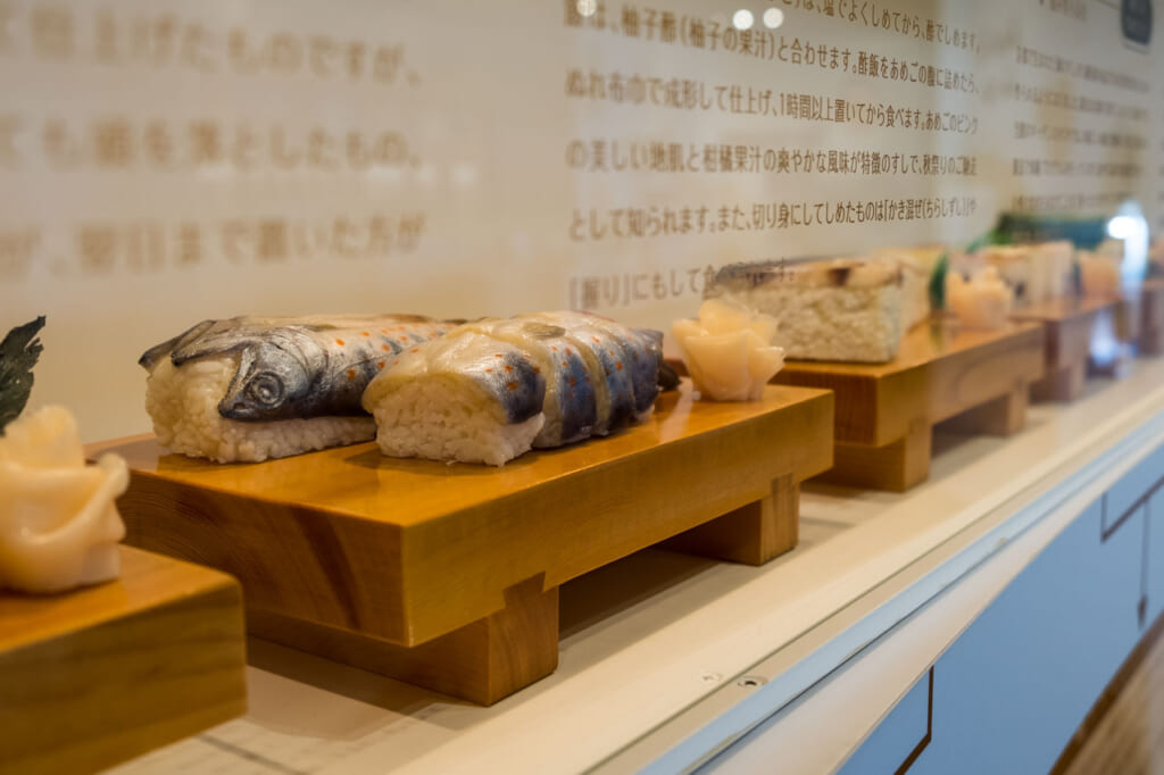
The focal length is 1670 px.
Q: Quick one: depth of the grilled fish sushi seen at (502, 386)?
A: 0.628 m.
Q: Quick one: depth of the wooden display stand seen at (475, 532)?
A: 0.593 m.
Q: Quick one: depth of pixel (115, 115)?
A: 0.572 m.
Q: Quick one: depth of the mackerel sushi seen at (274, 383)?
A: 0.627 m.
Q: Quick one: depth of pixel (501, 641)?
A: 0.630 m.
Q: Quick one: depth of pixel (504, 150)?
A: 0.761 m.
